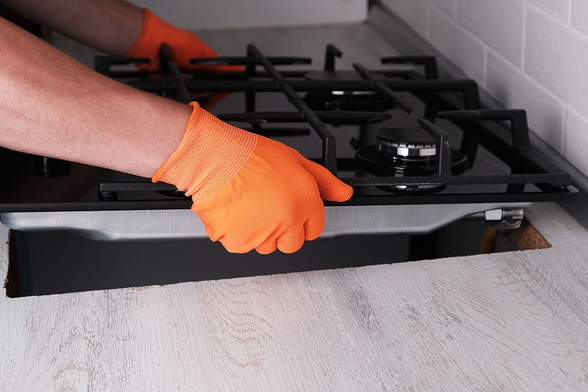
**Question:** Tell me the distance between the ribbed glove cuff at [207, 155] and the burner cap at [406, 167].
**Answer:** 22.7 cm

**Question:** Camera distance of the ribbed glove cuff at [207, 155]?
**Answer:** 98.7 cm

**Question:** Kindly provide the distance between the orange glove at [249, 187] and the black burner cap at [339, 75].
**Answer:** 44.5 cm

